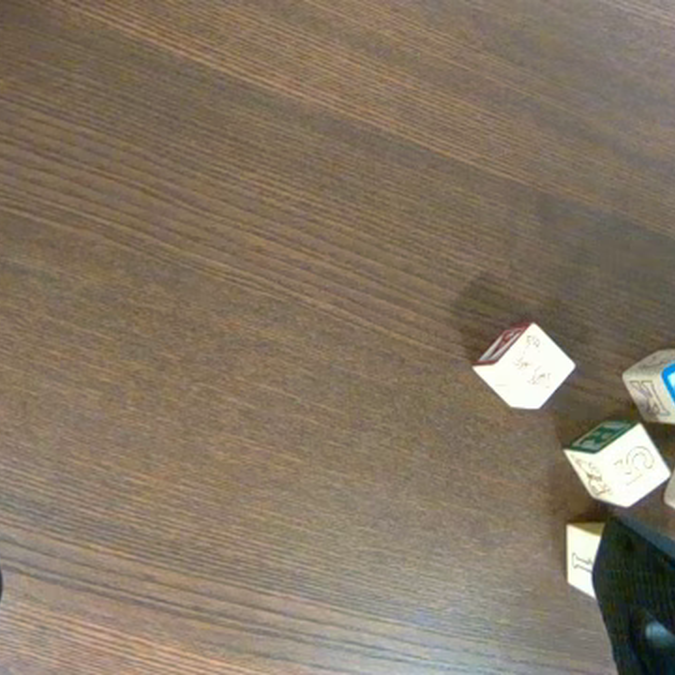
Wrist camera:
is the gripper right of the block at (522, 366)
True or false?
false
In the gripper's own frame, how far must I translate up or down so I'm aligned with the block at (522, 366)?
69 millimetres down
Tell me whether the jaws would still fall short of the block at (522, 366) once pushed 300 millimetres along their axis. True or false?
false
